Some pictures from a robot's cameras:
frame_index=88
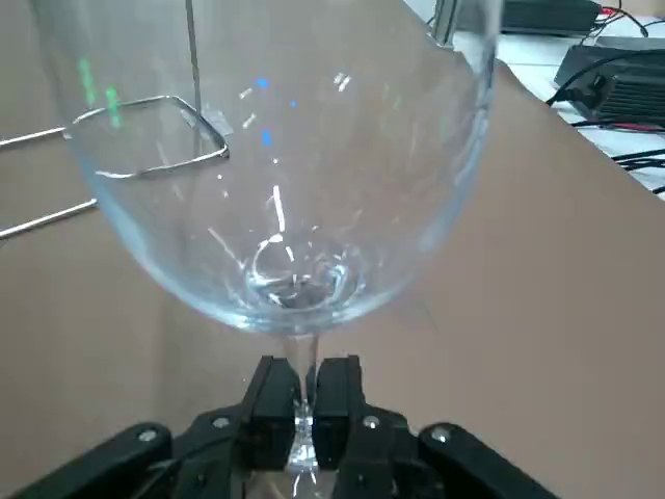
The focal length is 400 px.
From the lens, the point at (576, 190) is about 38.0 cm away.
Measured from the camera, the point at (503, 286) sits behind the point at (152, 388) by 7.8 cm.
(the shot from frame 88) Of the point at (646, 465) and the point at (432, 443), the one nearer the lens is the point at (432, 443).
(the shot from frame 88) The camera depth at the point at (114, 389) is 20.1 cm.
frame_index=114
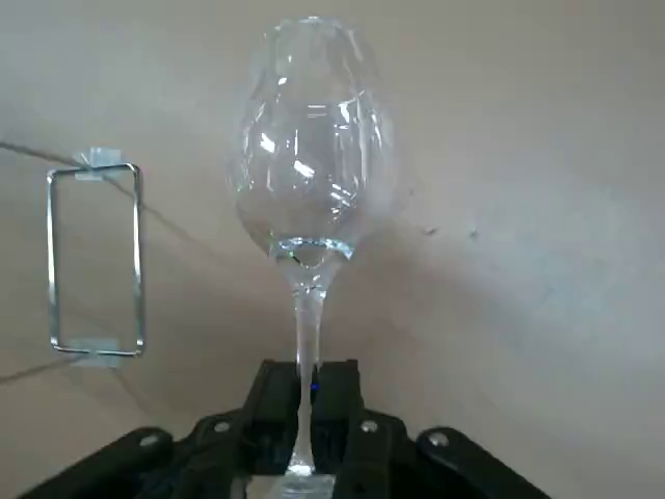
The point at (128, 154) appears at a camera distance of 41.2 cm.
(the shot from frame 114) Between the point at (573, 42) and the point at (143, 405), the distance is 50.4 cm.
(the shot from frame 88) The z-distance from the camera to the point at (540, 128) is 46.7 cm.
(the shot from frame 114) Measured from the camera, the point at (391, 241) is 33.9 cm away.
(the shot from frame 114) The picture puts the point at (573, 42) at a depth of 29.8 cm.
